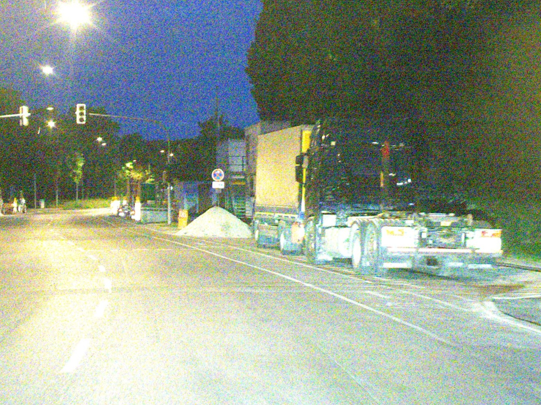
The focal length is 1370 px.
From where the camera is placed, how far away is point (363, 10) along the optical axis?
191 feet

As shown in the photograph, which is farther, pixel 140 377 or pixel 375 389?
pixel 140 377

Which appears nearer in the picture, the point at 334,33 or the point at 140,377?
the point at 140,377

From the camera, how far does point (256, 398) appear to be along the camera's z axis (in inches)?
425

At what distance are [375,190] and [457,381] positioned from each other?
868 inches

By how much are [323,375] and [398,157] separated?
20.3m

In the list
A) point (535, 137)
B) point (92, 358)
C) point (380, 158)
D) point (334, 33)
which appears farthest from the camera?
point (334, 33)

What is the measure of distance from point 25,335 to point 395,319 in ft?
17.3

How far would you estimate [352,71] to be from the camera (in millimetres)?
59478

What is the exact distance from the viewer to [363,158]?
3419cm

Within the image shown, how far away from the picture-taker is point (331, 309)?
809 inches

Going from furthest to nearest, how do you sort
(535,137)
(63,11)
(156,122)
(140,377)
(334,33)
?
(156,122) > (334,33) > (63,11) > (535,137) > (140,377)

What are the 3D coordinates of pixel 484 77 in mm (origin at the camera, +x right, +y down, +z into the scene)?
(7648, -4457, 49134)

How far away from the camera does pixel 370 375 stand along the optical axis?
41.1 feet

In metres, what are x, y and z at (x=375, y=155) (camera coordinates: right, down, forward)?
(2.62, -1.18, 34.18)

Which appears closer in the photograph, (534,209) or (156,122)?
(534,209)

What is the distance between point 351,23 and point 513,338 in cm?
4383

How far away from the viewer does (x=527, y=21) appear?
39.3 m

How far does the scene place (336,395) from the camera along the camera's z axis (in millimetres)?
11049

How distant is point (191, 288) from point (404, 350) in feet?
36.9

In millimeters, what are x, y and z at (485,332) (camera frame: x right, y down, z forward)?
(2692, 1628, 17206)

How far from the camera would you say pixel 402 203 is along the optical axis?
112 ft

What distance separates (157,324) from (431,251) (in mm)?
11120
